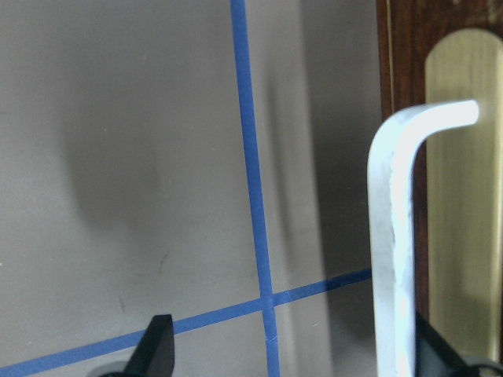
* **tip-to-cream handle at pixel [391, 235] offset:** right 1.4 inches, up 1.8 inches, back 1.2 inches
